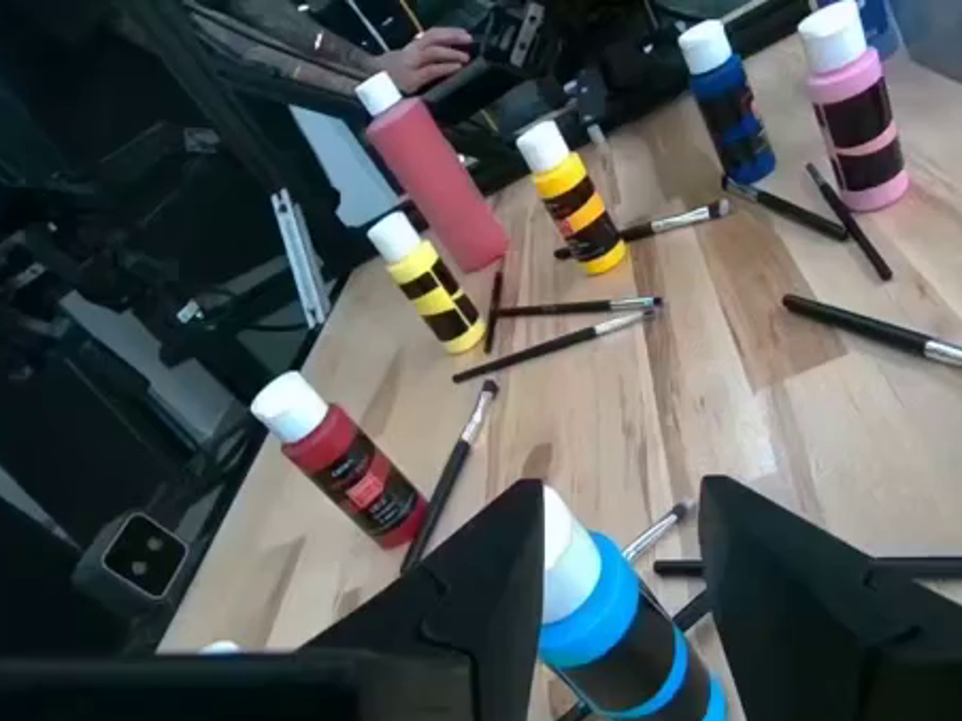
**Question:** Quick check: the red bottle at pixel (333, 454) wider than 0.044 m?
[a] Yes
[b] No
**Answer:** [b]

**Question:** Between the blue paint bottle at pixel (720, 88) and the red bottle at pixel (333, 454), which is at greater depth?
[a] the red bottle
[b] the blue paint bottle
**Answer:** [b]

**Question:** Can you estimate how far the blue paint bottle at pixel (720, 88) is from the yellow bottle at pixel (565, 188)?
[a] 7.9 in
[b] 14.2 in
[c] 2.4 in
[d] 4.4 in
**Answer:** [d]

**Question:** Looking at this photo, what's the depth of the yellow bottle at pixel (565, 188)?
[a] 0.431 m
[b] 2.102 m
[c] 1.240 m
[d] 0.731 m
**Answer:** [a]

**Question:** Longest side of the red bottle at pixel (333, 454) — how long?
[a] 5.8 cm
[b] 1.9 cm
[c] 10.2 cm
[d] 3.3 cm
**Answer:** [c]

